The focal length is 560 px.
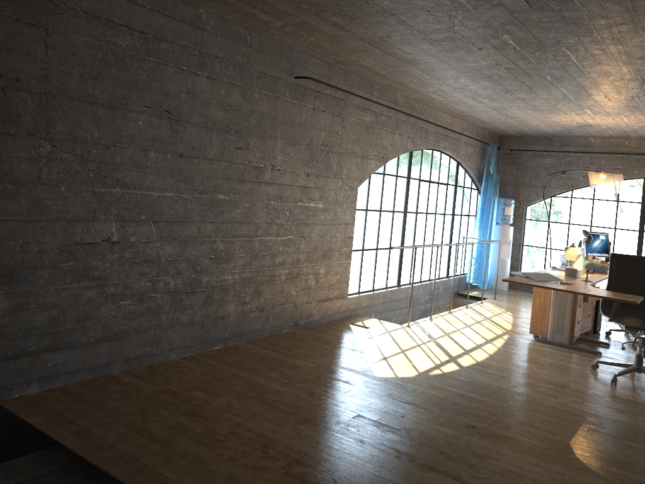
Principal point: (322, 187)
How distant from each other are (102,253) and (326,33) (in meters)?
2.27

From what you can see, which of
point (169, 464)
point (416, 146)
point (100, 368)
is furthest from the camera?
point (416, 146)

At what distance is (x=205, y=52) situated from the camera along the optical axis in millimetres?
4042

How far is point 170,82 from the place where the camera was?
3806 millimetres

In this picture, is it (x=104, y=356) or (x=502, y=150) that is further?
(x=502, y=150)

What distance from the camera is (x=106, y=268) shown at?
3515 mm

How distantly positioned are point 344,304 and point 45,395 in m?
3.22

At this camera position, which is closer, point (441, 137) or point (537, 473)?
point (537, 473)

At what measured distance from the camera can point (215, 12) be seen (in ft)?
13.2

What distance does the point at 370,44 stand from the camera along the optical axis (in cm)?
446

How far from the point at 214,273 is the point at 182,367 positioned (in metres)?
0.73

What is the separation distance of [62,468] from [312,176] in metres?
3.19

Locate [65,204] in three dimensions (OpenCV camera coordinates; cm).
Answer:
(-151, 10, 326)

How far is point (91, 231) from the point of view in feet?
11.2

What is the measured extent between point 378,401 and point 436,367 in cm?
102

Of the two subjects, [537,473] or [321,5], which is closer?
[537,473]

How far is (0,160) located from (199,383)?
1.79 meters

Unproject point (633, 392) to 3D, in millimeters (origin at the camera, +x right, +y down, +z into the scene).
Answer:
(2370, 1562, 4239)

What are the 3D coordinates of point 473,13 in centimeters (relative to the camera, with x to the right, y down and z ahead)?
(96, -110, 352)

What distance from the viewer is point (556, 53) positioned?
13.8 ft

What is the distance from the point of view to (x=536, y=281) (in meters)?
4.57

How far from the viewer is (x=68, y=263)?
3.30m

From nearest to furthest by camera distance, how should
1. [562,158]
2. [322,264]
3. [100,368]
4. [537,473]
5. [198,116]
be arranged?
1. [537,473]
2. [100,368]
3. [198,116]
4. [322,264]
5. [562,158]
